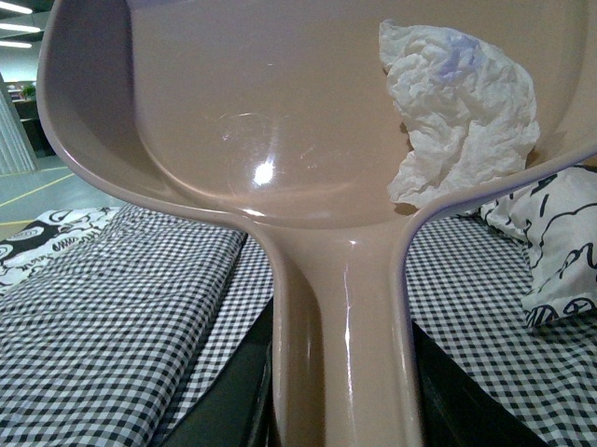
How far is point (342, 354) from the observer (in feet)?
0.271

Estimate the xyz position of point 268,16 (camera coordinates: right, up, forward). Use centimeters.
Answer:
(-1.5, 10.3, 18.0)

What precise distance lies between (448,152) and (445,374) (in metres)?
0.084

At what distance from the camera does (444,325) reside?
0.693 meters

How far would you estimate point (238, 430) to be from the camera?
0.064 metres

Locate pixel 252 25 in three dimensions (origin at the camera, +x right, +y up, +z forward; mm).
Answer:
(-22, 100, 181)

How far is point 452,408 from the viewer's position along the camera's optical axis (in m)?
0.070

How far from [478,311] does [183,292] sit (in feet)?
1.955

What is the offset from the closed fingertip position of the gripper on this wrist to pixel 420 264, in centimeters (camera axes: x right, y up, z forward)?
(28.8, -6.4, 80.2)

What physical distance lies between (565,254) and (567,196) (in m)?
0.131

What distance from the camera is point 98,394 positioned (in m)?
0.556

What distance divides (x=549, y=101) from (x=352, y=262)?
0.106 metres

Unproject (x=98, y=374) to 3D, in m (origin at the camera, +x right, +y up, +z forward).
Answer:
(-0.319, -0.234, 0.590)

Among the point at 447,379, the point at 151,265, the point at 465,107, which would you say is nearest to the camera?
the point at 447,379

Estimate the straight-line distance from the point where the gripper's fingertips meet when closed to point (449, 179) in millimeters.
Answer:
63

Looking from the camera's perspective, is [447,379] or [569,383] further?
[569,383]

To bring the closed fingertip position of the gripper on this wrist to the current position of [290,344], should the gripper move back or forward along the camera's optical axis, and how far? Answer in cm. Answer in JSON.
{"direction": "back", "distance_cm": 2.5}

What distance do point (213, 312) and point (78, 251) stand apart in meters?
0.537

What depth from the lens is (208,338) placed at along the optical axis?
741 mm

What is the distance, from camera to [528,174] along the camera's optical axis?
0.083 m

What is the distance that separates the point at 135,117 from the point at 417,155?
0.130 meters

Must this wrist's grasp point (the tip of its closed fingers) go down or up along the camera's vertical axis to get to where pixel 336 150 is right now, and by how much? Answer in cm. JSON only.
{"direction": "up", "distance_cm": 5.4}

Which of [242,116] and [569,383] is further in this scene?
[569,383]

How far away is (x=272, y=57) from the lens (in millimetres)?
175

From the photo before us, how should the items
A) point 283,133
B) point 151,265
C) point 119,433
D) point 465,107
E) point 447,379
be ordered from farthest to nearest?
point 151,265
point 119,433
point 283,133
point 465,107
point 447,379

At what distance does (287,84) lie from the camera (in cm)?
17.1

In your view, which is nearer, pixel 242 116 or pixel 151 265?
pixel 242 116
